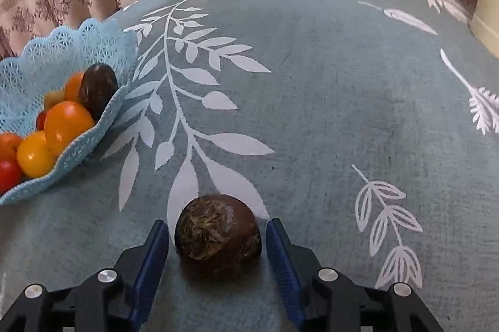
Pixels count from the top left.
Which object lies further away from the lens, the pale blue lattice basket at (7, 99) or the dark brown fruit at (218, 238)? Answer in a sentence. Of the pale blue lattice basket at (7, 99) and the dark brown fruit at (218, 238), the more remote from the camera is the pale blue lattice basket.
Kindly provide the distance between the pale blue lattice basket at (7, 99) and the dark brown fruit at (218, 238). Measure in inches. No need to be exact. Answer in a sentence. Taking depth into account, the pale blue lattice basket at (7, 99) and the dark brown fruit at (218, 238) are 11 inches apart.
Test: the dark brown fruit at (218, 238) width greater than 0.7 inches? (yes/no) yes
